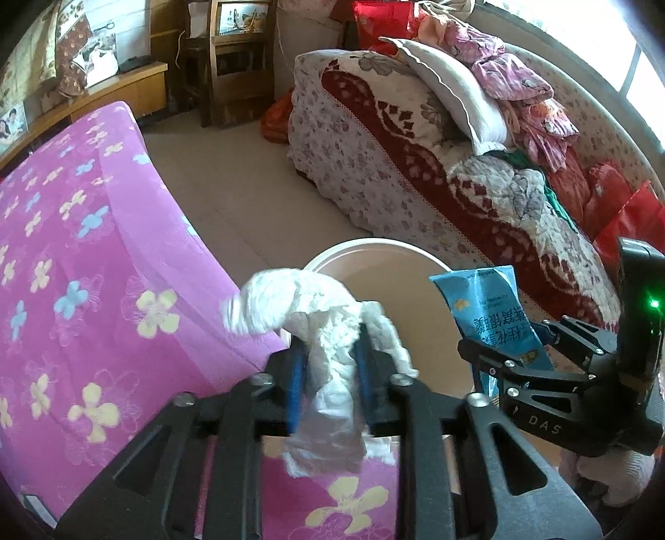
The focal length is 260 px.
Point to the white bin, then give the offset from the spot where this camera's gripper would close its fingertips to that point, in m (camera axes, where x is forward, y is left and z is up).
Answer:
(374,249), offset (0.212, -0.062, 0.064)

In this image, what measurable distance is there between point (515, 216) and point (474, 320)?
40.5cm

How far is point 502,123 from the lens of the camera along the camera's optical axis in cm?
48.8

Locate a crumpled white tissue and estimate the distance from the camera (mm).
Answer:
[328,328], 101 mm

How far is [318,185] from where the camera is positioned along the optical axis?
880 millimetres

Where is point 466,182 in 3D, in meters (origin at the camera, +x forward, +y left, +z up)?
(0.458, -0.289, 0.187)

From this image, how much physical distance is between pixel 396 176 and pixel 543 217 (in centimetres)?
37.1

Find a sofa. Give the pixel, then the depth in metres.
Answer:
(416, 166), 0.503 metres

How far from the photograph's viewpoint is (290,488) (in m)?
0.107

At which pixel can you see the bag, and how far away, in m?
[491, 316], 0.162 m

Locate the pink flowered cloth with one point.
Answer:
(83, 249)

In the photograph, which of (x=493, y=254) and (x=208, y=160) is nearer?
(x=493, y=254)

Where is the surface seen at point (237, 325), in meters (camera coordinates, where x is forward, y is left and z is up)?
(0.104, 0.040, -0.023)

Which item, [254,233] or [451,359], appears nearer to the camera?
[451,359]

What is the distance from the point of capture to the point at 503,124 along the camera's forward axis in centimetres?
49.4

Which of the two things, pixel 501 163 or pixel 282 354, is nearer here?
pixel 282 354

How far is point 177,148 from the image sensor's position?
96.7cm

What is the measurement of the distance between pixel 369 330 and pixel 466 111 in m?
0.556

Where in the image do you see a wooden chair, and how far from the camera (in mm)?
[237, 62], 951 mm

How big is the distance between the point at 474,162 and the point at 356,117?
0.305 metres

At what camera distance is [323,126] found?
2.226 ft

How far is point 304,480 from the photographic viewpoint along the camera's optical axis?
0.111 meters

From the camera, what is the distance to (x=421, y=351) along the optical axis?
1.391 ft
